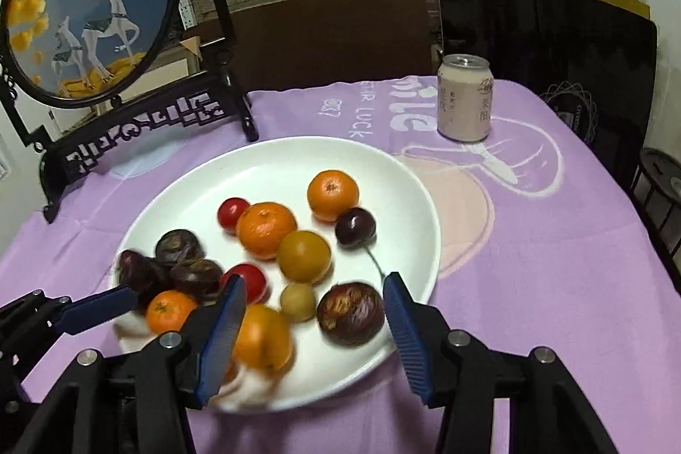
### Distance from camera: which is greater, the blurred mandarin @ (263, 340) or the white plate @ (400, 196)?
the white plate

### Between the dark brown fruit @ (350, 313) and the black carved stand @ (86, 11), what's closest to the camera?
the dark brown fruit

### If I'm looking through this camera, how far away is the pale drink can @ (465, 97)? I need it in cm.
~28.1cm

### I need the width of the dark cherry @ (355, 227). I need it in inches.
~1.2in

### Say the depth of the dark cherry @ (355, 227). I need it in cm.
~21.2cm

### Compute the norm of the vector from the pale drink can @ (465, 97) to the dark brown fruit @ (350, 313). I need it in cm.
~25.0cm

